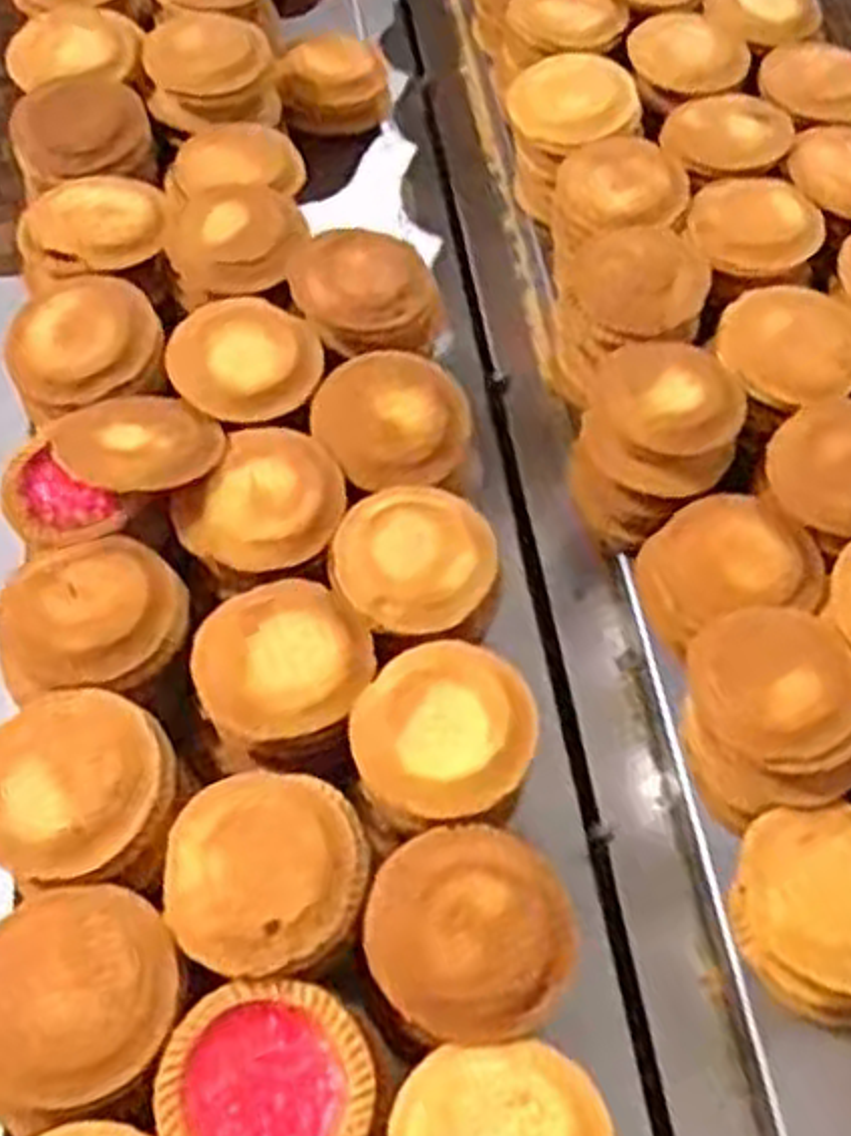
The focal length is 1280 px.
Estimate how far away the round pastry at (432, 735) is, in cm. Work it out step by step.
Opposite edges: (445, 639), (445, 826)
Real size ≈ 7.3 cm
Apparent size = 826 − 639 = 187 px
Depth = focal length × real size ÷ apparent size = 1280 × 7.3 ÷ 187 = 50.0 cm
